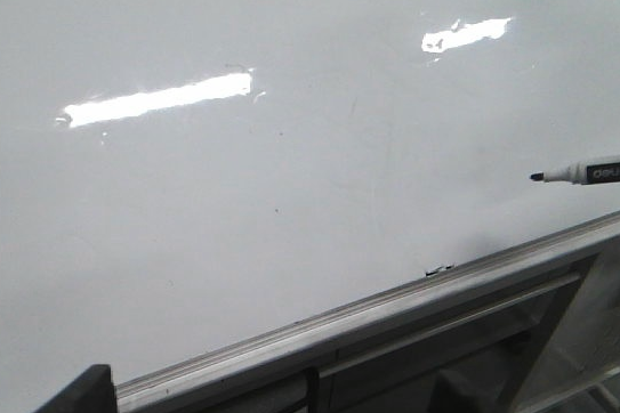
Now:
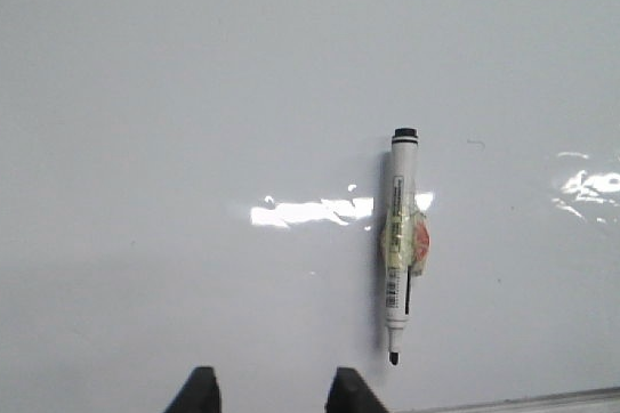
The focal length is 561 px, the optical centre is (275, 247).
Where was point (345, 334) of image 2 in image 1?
[122, 293]
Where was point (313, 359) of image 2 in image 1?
[90, 326]
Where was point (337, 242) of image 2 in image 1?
[95, 194]
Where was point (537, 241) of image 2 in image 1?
[308, 163]
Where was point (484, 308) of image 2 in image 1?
[265, 239]
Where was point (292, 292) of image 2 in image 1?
[51, 259]
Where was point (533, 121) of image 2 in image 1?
[292, 32]
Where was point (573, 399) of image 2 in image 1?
[355, 308]
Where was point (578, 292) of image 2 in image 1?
[351, 208]
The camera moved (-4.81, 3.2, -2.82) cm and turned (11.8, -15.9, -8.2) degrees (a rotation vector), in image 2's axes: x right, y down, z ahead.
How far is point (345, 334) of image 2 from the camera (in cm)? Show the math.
In image 1: (122, 293)
Lens distortion: small
Without the rotation = (122, 293) rotated by (-11.8, 15.9, 8.2) degrees = (266, 398)
Disparity in x = 266 - 345 = -79 px
Pixels from centre = 266 - 275 = -9 px
Depth = (focal length * move right - pixels from centre * move ahead) / disparity = (561 * (-4.81) - (-9) * (-2.82)) / (-79) = (-2698.41 - 25.38) / (-79) = -2723.79 / (-79) = 34.5 cm
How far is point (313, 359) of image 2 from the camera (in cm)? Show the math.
In image 1: (90, 326)
Lens distortion: small
Without the rotation = (90, 326) rotated by (-11.8, 15.9, 8.2) degrees = (230, 425)
Disparity in x = 230 - 313 = -83 px
Pixels from centre = 230 - 275 = -45 px
Depth = (focal length * move right - pixels from centre * move ahead) / disparity = (561 * (-4.81) - (-45) * (-2.82)) / (-83) = (-2698.41 - 126.9) / (-83) = -2825.31 / (-83) = 34.0 cm
